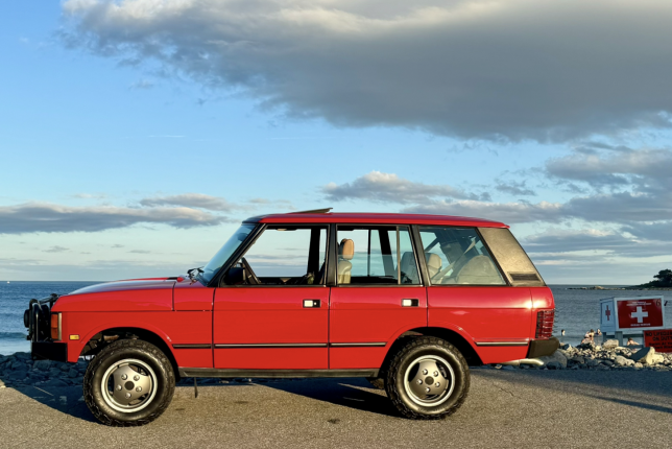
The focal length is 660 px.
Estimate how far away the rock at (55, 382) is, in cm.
1028.9
